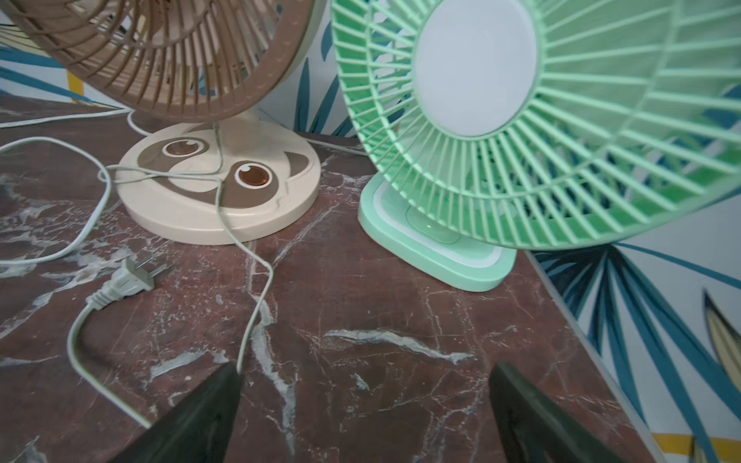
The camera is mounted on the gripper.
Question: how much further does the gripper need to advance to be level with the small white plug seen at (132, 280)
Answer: Roughly 0.100 m.

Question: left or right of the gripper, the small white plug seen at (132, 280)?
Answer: Left.

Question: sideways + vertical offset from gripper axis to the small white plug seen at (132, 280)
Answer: 0.183 m left and 0.037 m down.

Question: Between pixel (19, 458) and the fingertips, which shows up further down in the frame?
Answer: Pixel (19, 458).

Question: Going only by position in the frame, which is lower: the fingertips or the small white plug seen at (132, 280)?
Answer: The fingertips.

